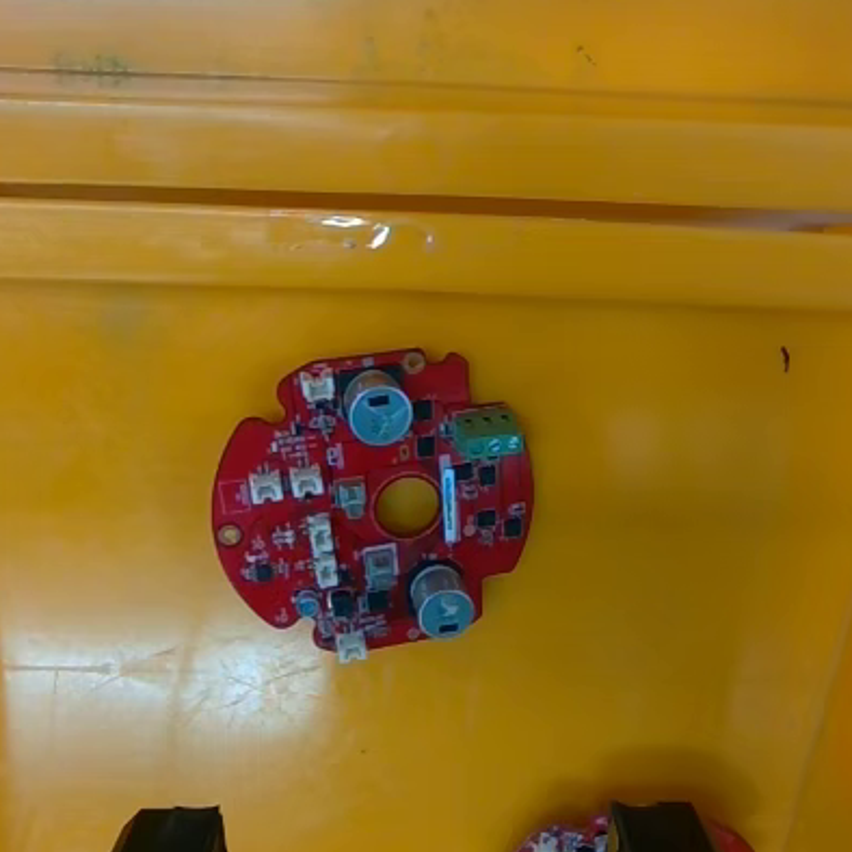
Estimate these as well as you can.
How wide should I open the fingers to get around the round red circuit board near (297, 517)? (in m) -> 0.090
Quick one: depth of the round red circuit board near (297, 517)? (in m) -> 0.236
